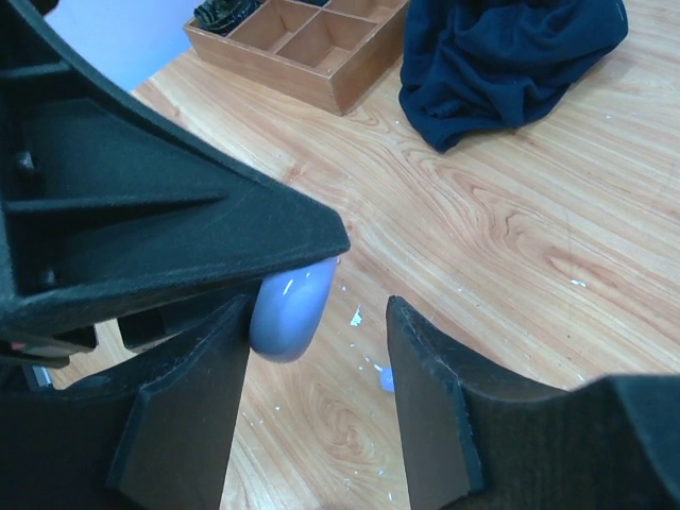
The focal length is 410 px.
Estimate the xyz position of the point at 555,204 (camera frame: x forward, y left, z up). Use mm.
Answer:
(323, -171, 38)

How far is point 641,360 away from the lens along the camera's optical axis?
255 millimetres

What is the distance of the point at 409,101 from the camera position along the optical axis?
40.1 cm

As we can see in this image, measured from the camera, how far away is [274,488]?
0.27m

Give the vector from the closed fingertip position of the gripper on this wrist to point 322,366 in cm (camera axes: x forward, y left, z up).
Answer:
(15.6, 0.4, -6.4)

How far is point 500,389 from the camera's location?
6.9cm

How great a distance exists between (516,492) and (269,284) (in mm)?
80

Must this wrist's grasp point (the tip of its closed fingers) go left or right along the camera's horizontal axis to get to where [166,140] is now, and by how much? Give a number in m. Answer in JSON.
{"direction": "left", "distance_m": 0.039}

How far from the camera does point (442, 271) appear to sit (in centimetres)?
31.9

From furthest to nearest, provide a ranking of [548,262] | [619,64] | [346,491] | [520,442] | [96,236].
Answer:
1. [619,64]
2. [548,262]
3. [346,491]
4. [96,236]
5. [520,442]

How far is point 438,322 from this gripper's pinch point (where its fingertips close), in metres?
0.17

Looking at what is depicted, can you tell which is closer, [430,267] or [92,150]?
[92,150]

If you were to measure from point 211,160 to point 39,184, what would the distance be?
41mm

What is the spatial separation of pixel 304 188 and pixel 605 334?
0.27m

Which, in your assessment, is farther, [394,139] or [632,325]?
[394,139]

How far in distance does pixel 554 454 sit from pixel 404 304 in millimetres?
89

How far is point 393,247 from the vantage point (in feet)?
1.12

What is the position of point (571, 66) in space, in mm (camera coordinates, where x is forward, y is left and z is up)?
(348, -199, 158)

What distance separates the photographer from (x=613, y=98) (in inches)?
14.13

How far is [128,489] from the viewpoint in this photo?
0.216 feet

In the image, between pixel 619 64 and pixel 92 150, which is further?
pixel 619 64

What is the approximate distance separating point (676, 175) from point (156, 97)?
22.41 inches

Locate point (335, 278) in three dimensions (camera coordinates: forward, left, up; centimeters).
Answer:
(33.9, 0.1, -2.2)

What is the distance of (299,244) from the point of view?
0.368ft

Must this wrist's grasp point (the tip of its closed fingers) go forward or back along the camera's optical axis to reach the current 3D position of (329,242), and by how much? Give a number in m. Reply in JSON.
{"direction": "back", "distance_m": 0.034}

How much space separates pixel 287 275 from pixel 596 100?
375 millimetres

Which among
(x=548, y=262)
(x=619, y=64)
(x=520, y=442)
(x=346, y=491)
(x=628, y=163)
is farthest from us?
(x=619, y=64)
